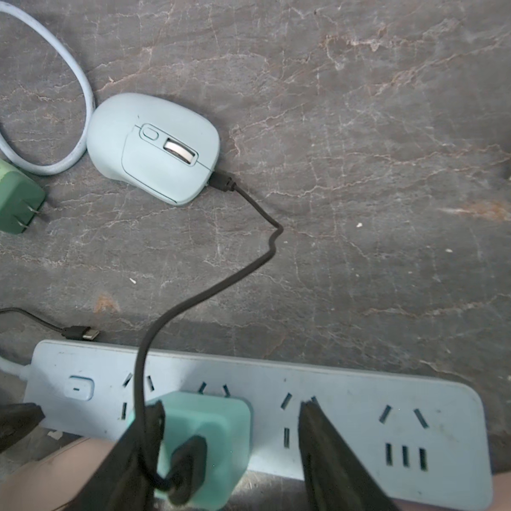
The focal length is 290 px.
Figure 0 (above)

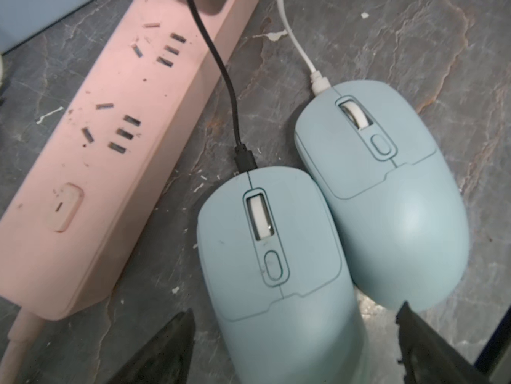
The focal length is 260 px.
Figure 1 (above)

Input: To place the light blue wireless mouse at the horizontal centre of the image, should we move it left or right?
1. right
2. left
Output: 2.
